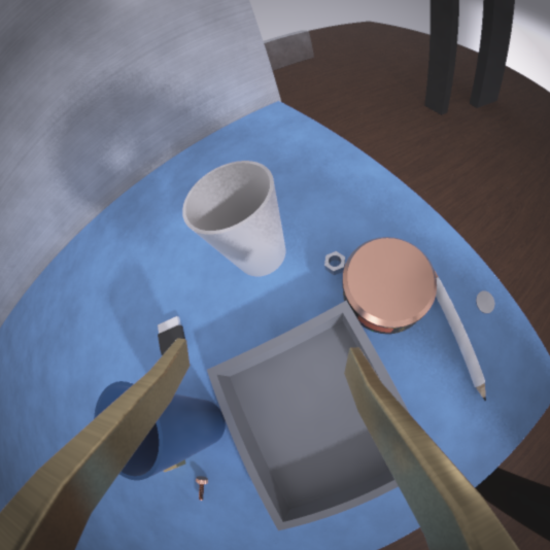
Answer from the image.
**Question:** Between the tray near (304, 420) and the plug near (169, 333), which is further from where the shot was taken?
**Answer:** plug

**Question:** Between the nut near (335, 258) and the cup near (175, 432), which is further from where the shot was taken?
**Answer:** nut

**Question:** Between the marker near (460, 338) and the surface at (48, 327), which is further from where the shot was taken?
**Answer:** surface at (48, 327)

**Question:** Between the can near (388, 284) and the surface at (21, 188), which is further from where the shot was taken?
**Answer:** surface at (21, 188)

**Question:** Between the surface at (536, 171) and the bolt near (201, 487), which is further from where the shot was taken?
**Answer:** surface at (536, 171)

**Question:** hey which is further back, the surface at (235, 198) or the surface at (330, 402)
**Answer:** surface at (235, 198)

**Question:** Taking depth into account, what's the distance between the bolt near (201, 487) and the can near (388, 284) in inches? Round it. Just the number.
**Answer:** 10

